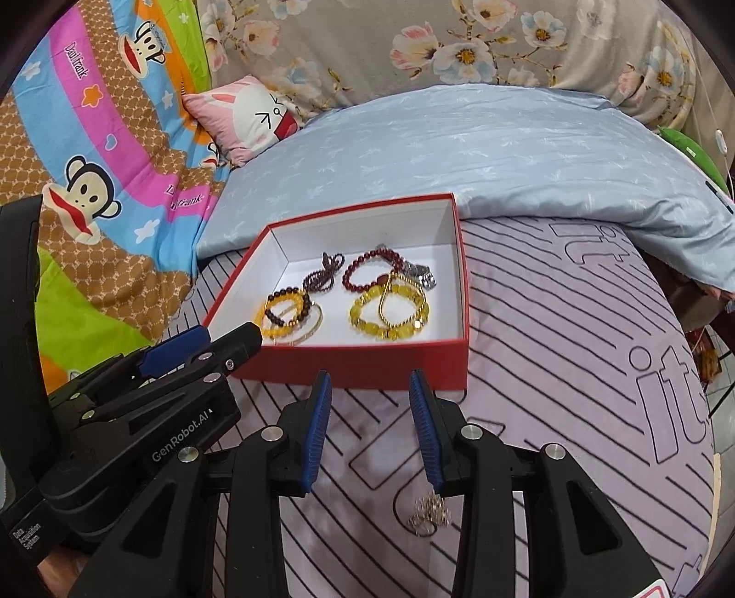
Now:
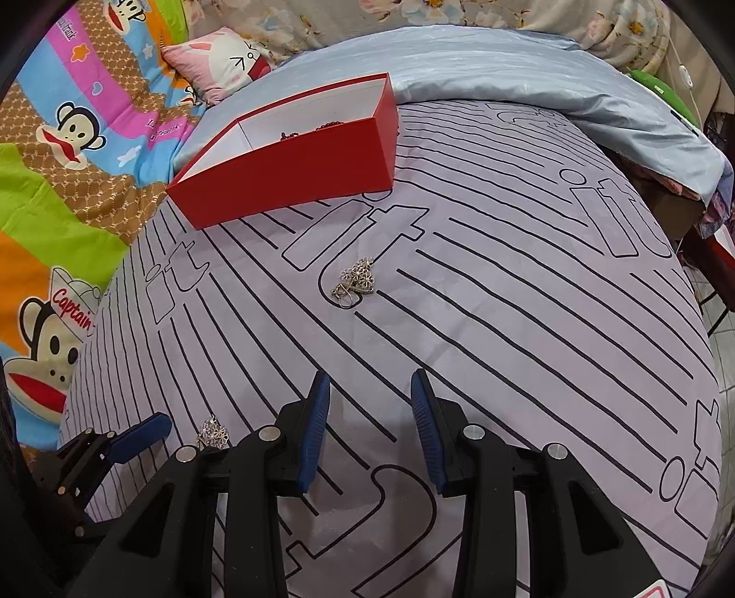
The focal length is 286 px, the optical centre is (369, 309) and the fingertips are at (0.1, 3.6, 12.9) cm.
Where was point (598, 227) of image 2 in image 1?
[652, 433]
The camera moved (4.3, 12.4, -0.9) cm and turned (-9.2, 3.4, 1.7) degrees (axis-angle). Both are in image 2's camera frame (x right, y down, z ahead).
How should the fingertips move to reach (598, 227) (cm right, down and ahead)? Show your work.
Match in image 1: (652, 433)
Lens distortion: too large to triangulate
Estimated depth ≈ 15.0 cm
Right of the camera ≈ 16.6 cm
Down from the camera ≈ -5.9 cm
Offset = (right, down, depth) − fingertips = (16.6, -5.9, 15.0) − (0.1, 3.6, 12.9) = (16.5, -9.5, 2.1) cm
Would the fingertips close on that exact spot? no
